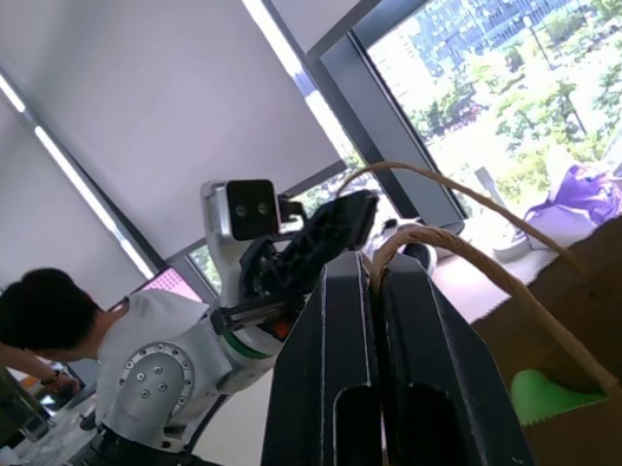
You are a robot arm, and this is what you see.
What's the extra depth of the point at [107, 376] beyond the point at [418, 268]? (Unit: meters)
0.221 m
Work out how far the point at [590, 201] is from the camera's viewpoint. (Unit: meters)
0.576 m
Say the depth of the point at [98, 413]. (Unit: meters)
0.305 m
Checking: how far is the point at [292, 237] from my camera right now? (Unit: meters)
0.272 m
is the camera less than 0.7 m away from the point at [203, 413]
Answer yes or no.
yes
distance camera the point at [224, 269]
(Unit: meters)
0.284 m
